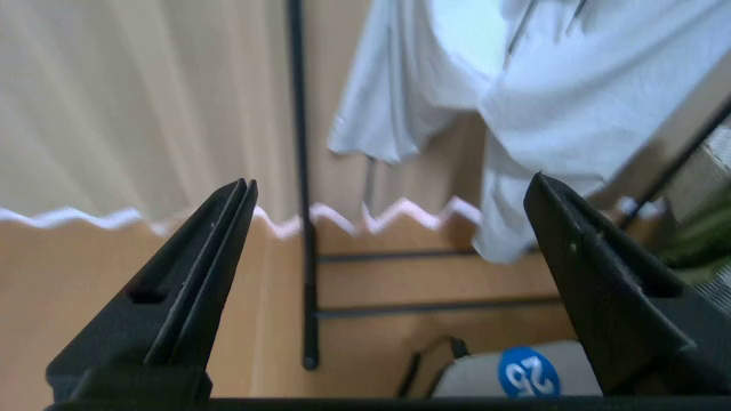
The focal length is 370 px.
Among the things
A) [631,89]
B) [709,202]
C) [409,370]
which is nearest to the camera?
[631,89]

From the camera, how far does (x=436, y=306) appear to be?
0.975m

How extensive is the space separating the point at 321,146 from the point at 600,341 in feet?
2.842

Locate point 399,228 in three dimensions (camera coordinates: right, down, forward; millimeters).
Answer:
(110, 70, 1125)

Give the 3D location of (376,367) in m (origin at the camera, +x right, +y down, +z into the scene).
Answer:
(0.033, 0.379, 0.877)

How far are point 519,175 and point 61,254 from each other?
1171mm

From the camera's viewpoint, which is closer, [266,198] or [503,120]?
[503,120]

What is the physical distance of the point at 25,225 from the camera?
3.481 ft

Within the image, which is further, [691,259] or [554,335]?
[554,335]

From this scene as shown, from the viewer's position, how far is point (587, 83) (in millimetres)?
428

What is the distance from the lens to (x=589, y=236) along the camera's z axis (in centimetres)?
12.9

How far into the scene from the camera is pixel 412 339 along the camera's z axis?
92.1 centimetres

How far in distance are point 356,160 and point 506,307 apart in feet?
1.807

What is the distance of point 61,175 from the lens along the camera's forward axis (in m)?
0.939

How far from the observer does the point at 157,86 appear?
0.784m

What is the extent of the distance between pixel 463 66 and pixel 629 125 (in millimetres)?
218

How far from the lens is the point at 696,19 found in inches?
13.72

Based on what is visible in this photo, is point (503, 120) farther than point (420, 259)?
No

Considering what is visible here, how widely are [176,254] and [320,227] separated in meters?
0.988

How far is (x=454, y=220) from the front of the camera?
3.784ft

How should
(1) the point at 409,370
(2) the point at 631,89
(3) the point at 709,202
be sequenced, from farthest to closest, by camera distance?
(1) the point at 409,370 > (3) the point at 709,202 > (2) the point at 631,89

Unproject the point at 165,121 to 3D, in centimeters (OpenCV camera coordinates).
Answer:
(-45.7, -19.5, 86.4)

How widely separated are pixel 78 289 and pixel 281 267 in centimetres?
52.2
